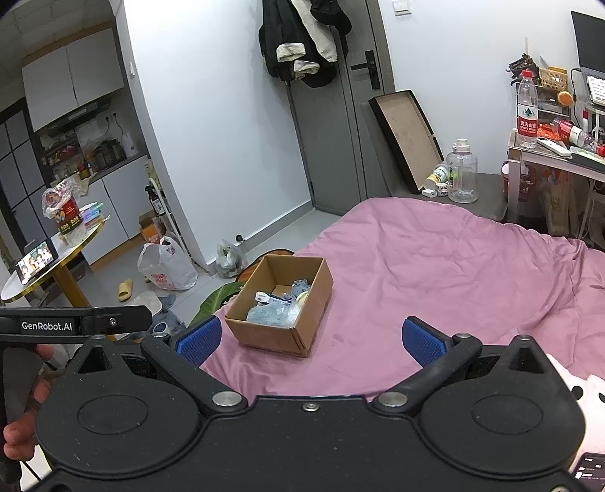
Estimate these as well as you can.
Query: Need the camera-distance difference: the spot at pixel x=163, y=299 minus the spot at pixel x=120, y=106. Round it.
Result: Roughly -65 cm
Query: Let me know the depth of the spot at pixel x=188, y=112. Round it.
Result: Roughly 128 cm
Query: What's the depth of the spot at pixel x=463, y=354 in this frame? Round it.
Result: Roughly 7 cm
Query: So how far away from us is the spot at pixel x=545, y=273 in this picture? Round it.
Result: Roughly 49 cm
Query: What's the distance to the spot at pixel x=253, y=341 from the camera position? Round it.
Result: Roughly 53 cm
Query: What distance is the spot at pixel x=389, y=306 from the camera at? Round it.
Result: Roughly 57 cm
